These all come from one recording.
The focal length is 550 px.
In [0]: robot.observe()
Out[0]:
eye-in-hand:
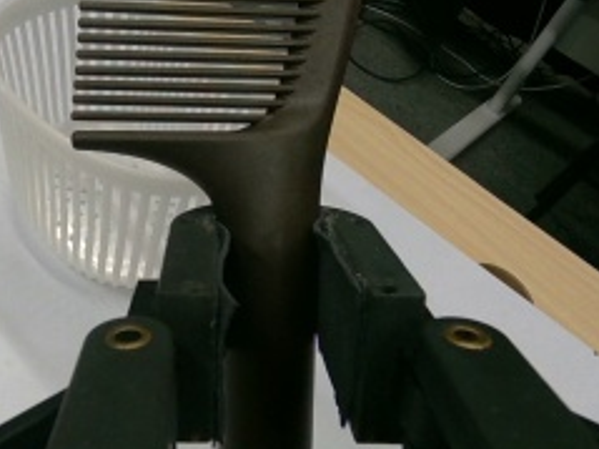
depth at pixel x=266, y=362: 0.093 m
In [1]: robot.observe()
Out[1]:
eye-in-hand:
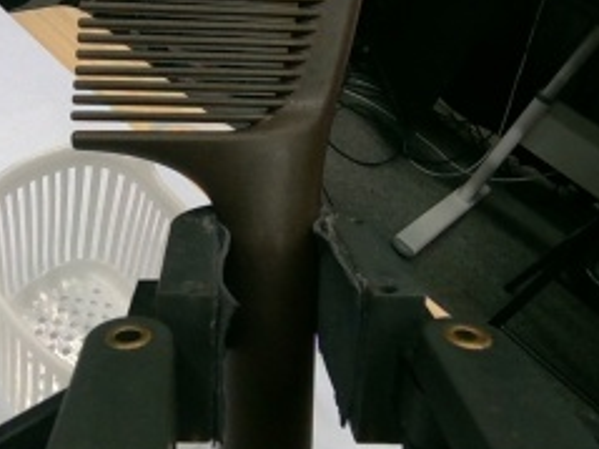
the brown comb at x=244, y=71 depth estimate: 0.093 m
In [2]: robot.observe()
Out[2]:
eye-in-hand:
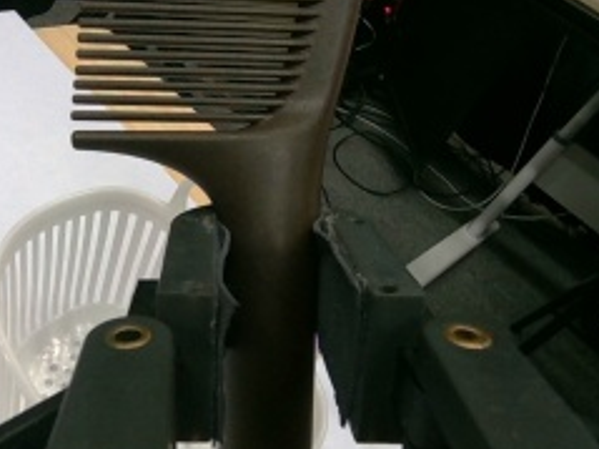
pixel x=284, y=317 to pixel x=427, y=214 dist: 1.611 m
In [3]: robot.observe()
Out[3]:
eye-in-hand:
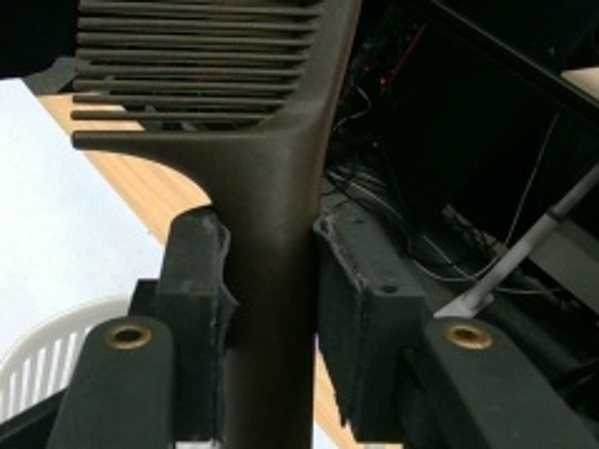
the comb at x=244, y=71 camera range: 0.090 m
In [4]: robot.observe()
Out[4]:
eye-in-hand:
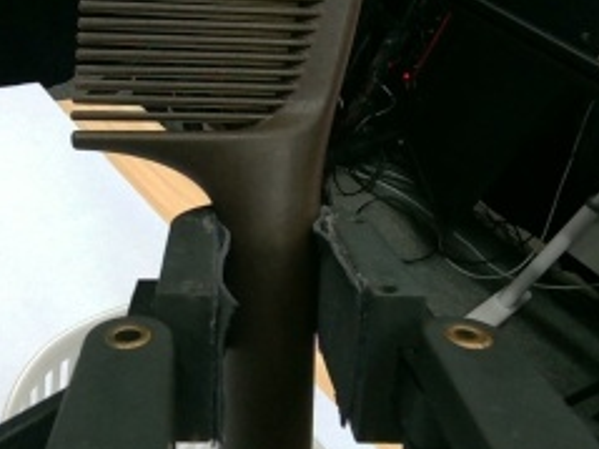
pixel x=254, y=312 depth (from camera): 0.091 m
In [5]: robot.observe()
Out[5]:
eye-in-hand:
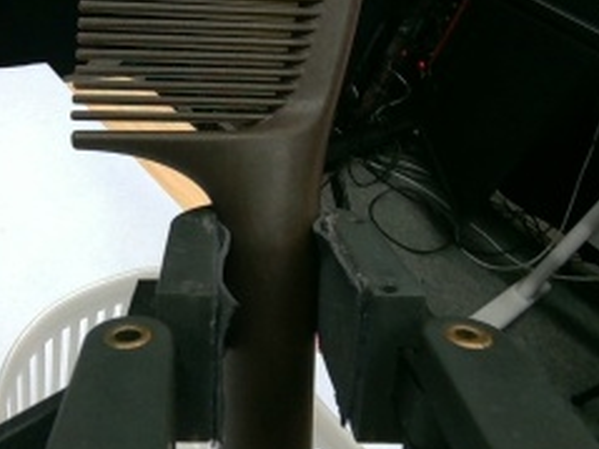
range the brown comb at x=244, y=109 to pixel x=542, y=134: 1.435 m
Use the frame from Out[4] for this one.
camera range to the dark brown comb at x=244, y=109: 0.089 m
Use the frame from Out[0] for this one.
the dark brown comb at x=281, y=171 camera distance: 0.091 m
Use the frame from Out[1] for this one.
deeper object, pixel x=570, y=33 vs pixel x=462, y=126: pixel x=462, y=126
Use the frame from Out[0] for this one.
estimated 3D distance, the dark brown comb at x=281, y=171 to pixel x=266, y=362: 0.032 m
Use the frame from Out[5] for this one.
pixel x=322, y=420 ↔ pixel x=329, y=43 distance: 0.124 m
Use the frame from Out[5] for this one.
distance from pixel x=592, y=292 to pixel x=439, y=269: 0.501 m
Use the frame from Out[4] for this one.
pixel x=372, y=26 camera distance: 1.793 m
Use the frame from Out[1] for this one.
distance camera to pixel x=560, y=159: 1.492 m
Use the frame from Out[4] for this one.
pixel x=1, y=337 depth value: 0.257 m
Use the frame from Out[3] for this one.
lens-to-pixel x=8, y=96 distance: 0.419 m
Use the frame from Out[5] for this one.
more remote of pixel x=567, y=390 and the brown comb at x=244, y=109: pixel x=567, y=390
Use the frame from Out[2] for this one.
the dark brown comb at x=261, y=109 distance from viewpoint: 0.093 m
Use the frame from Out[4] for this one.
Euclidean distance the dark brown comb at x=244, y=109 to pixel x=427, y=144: 1.707 m
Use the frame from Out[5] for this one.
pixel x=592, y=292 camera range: 1.716 m
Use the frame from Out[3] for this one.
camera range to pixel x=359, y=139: 1.932 m
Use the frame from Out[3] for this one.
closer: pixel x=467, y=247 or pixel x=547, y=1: pixel x=547, y=1
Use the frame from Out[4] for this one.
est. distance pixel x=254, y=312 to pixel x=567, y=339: 1.689 m
